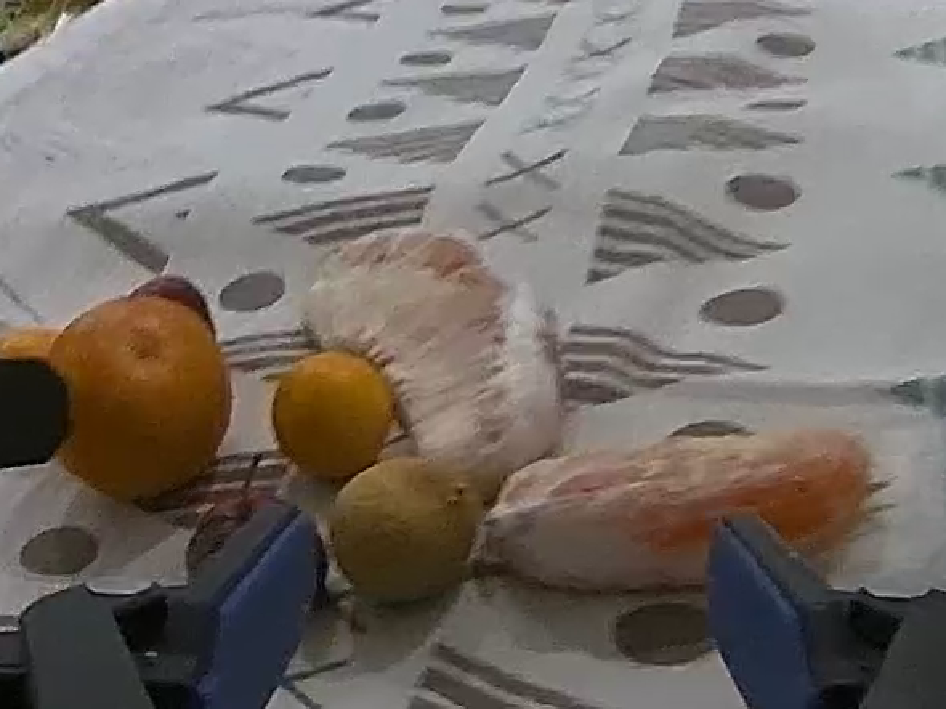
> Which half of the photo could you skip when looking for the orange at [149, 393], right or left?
Right
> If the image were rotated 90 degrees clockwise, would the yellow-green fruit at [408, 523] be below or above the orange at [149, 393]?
Below
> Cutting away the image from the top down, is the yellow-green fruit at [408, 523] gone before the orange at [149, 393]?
No
